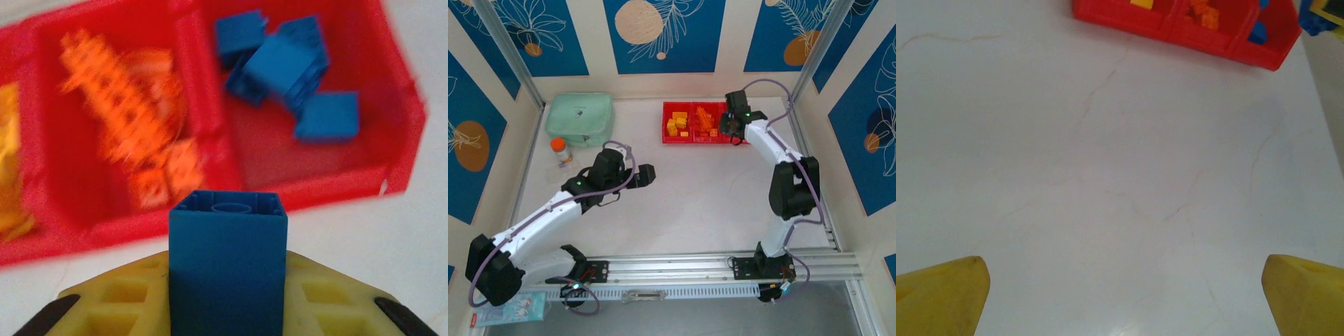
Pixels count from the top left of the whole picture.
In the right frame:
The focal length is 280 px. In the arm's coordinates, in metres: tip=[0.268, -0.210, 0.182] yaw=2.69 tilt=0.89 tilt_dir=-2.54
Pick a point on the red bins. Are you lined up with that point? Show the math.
Red bins: pixel (1191, 35)
Where the gripper would land if lowered vertically: (1022, 258)
Gap right in the picture ≈ 0.174 m
Gap up in the picture ≈ 0.269 m
Picture right, in the arm's axes = (cos(yaw), sin(yaw)) = (cos(2.69), sin(2.69)) = (-0.900, 0.436)
Picture up, in the arm's axes = (-sin(yaw), cos(yaw)) = (-0.436, -0.900)
Move = gap right · picture right + gap up · picture up = 0.174 · (-0.900, 0.436) + 0.269 · (-0.436, -0.900) = (-0.274, -0.166) m
Target = tip + move = (0.268, -0.210) + (-0.274, -0.166) = (-0.006, -0.376) m
Length of the move = √((-0.274)² + (-0.166)²) = 0.320 m
Lined up (within 0.02 m)? 0.320 ≥ 0.02, so no
